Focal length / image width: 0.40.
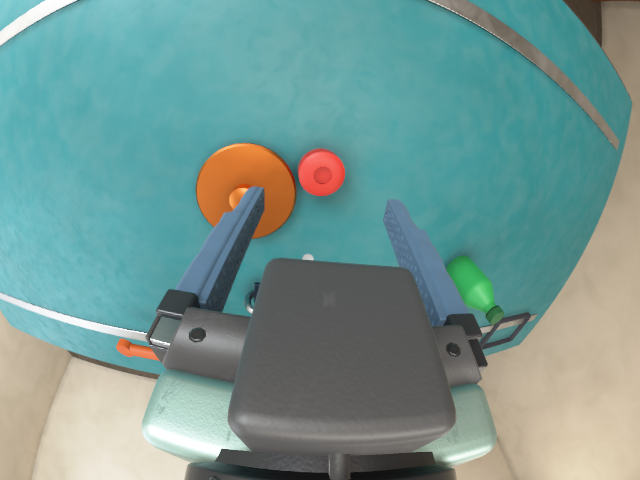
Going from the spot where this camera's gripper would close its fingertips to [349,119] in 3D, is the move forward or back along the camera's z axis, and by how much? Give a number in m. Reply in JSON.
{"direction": "forward", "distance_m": 0.138}

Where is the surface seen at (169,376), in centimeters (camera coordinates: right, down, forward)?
(-3.4, 3.1, 4.5)

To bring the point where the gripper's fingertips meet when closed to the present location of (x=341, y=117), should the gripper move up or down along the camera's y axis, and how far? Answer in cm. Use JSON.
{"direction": "up", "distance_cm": 13.4}

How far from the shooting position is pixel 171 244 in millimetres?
365

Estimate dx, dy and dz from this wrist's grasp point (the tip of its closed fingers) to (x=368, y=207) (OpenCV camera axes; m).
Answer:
(0.070, -0.025, 0.211)

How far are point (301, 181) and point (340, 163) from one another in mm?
55

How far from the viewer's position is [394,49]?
0.257 m

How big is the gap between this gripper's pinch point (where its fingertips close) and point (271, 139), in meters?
0.187

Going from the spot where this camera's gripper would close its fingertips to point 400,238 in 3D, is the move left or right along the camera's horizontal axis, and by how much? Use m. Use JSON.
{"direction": "right", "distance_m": 0.039}

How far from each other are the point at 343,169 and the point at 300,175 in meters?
0.056

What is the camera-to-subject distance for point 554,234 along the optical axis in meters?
0.486

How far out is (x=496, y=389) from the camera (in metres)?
2.068

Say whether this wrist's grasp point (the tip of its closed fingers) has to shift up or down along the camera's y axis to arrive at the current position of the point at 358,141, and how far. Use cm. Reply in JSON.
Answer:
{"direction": "up", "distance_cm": 10.8}

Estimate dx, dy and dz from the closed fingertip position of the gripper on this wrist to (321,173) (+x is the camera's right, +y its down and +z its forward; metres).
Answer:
(-0.002, -0.061, 0.151)

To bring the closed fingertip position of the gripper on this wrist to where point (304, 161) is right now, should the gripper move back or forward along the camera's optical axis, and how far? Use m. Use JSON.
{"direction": "forward", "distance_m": 0.140}

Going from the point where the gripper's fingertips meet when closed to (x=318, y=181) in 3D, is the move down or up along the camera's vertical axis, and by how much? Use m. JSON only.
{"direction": "up", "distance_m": 0.052}

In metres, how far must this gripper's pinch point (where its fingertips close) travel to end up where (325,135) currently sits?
0.184

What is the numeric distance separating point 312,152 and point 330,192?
0.190ft

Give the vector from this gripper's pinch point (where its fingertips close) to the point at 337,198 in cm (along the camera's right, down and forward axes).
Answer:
(2.2, -3.6, 19.7)

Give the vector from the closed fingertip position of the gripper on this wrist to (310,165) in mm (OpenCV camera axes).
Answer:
(-15, -68, 140)
